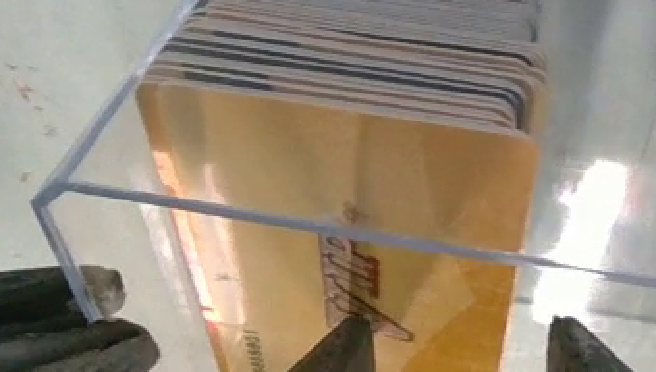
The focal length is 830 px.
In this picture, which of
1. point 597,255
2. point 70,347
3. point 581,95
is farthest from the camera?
point 597,255

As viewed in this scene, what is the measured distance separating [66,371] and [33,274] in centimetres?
1.5

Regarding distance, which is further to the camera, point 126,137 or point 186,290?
point 186,290

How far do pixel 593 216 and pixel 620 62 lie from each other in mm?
39

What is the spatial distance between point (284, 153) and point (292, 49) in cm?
1.5

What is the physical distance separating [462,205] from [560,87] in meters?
0.04

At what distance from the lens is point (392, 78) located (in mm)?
118

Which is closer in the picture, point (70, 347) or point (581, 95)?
point (70, 347)

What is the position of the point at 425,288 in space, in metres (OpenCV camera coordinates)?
(0.016, 0.017, 0.136)

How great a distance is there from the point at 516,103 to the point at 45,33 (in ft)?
0.33

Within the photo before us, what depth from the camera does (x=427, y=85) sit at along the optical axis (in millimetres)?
116

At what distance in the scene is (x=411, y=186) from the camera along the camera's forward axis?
0.12 meters

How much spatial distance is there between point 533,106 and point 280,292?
0.06 meters

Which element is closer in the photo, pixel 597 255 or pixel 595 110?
pixel 595 110

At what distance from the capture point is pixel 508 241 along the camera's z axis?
0.12 m

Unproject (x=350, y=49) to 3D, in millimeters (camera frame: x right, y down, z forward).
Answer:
(4, -20, 123)

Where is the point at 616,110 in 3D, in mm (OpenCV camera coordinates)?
(53, -14, 147)

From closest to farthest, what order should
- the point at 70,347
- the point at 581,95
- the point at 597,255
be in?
the point at 70,347, the point at 581,95, the point at 597,255

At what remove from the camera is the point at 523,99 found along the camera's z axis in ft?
0.38

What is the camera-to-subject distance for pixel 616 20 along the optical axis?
0.444ft

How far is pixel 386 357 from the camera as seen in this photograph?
0.15 metres

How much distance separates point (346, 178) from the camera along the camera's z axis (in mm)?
122

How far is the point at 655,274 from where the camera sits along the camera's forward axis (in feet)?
0.57
